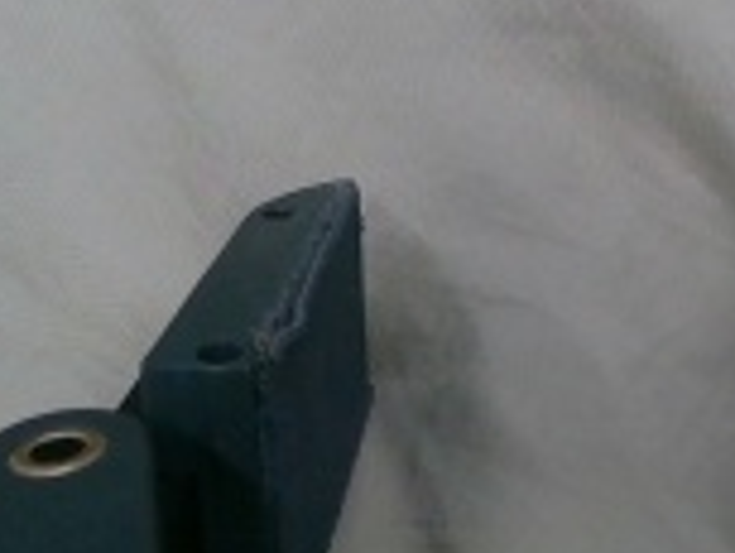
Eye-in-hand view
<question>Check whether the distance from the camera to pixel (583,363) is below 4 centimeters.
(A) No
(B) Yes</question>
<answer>A</answer>
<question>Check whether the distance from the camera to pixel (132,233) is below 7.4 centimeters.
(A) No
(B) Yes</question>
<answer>A</answer>
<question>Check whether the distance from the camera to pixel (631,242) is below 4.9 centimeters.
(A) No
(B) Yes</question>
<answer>A</answer>
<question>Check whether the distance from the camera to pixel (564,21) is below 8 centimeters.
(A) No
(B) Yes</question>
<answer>A</answer>
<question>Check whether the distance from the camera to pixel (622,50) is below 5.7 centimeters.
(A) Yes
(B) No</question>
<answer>B</answer>
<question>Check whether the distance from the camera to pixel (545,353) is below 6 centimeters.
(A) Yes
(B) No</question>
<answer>B</answer>
